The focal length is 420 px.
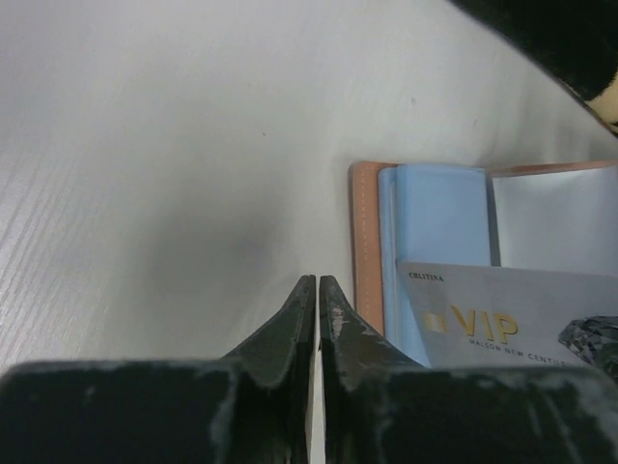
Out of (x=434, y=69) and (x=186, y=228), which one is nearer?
(x=186, y=228)

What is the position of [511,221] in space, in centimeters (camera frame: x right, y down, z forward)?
(10.3, -0.5, 20.7)

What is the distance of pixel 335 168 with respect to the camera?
17.8 cm

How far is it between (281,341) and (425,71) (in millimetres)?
169

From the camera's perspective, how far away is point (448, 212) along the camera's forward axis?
0.189m

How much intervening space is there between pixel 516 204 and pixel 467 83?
69mm

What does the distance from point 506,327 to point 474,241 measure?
0.221 ft

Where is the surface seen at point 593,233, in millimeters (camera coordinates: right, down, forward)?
(136, 1, 193)

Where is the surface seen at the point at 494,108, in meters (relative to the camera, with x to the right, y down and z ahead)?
(0.104, -0.069, 0.228)

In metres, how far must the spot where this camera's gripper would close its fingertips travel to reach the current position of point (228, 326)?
0.036

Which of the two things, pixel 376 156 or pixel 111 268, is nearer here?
pixel 111 268

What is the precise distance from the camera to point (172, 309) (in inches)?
5.65

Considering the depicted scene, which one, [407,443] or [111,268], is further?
[111,268]

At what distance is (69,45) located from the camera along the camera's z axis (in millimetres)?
134

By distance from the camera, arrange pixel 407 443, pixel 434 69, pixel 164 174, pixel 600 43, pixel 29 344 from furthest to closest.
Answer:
pixel 600 43 > pixel 434 69 > pixel 164 174 > pixel 29 344 > pixel 407 443

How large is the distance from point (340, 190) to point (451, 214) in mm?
54

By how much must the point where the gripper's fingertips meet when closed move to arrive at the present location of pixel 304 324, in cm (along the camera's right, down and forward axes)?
(-0.4, 0.3, -5.1)

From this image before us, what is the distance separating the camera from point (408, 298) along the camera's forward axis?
177mm

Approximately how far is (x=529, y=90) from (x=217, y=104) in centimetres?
19.1

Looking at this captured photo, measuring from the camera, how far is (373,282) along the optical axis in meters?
0.177

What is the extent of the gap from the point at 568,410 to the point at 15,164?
0.146m

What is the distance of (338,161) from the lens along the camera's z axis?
0.586ft

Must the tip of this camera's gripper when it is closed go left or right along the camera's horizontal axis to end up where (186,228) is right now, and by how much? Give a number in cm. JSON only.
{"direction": "left", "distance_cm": 4.6}

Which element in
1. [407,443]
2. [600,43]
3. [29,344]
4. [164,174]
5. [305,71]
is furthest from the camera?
[600,43]

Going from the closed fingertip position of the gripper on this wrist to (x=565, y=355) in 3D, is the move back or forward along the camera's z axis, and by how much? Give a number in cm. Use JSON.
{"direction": "back", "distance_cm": 2.7}

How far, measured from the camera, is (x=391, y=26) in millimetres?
196

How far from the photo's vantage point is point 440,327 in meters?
0.164
